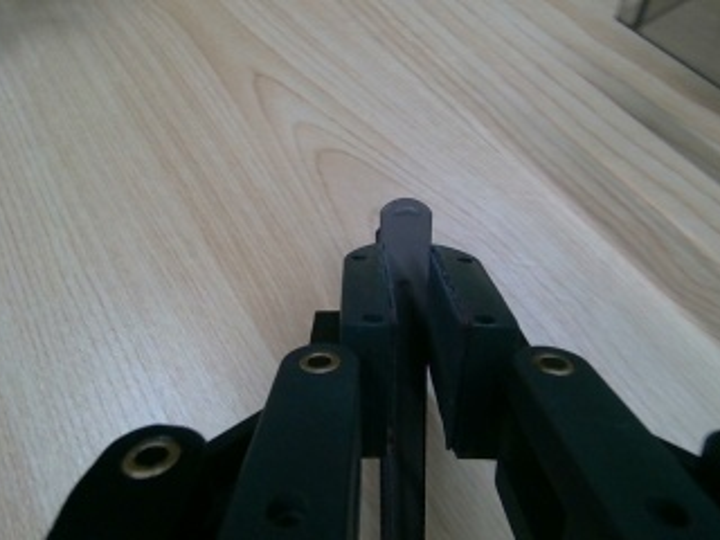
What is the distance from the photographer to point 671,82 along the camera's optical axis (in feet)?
0.538

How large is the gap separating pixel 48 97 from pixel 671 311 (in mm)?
214

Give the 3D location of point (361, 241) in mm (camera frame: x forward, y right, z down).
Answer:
(138, 0, -8)

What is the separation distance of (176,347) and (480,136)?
11.0cm

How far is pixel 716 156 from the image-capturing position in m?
0.147

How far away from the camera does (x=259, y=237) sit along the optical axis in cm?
14.1

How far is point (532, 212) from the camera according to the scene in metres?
0.140

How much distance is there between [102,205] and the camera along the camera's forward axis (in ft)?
0.494

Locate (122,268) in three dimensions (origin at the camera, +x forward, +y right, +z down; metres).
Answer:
(0.138, -0.067, 0.000)

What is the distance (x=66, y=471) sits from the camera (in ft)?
0.365

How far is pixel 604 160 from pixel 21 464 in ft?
0.574

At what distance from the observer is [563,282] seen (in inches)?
5.05

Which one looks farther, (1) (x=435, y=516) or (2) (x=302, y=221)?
(2) (x=302, y=221)

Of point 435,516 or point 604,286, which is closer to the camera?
point 435,516

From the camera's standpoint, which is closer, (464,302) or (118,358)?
(464,302)

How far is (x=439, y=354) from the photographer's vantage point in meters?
0.086

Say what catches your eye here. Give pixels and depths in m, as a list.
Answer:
- thin dark stick (406,221): 0.094 m

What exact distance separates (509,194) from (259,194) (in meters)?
0.075
